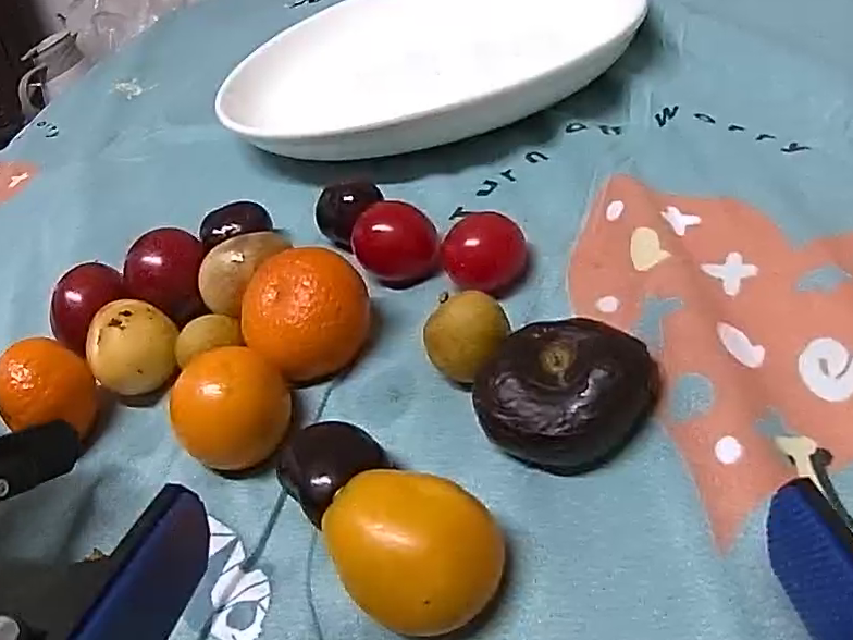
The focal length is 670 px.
Can I get the width of the dark wrinkled fruit at (565,393)?
1) 8 centimeters 2) 2 centimeters 3) 15 centimeters 4) 5 centimeters
Answer: 4
Depth-wise, which is further back, the empty white oval plate at (432,58) or the dark wrinkled fruit at (565,393)?
1) the empty white oval plate 2) the dark wrinkled fruit
Answer: 1
What's the spatial distance between the small yellow-orange fruit at (416,551) and the empty white oval plate at (432,58)?
1) 23 centimeters 2) 16 centimeters 3) 34 centimeters
Answer: 3
